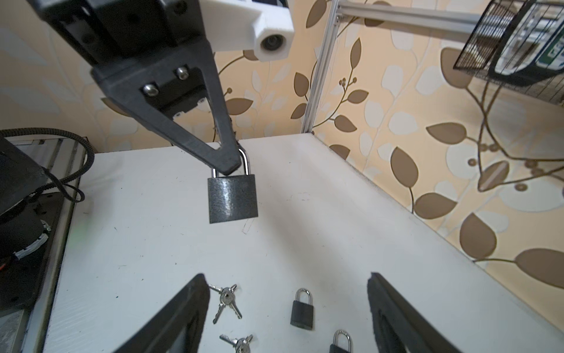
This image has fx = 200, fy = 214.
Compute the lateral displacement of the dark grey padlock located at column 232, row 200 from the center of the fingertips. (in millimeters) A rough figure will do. Left by 36 mm.
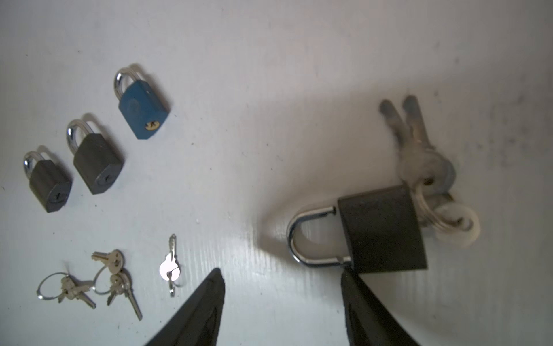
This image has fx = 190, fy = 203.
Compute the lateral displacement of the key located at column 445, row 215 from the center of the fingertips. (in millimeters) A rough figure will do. Right by 69 mm.
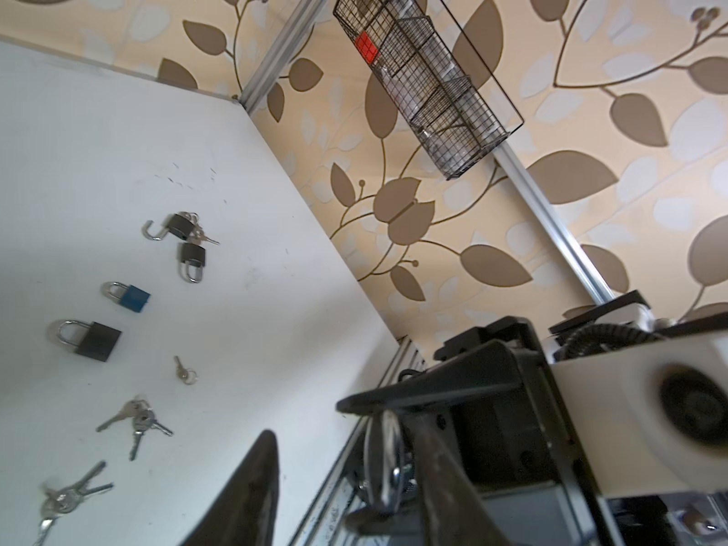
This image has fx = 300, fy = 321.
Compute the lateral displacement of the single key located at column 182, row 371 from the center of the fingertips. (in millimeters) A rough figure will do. Left by 195 mm.
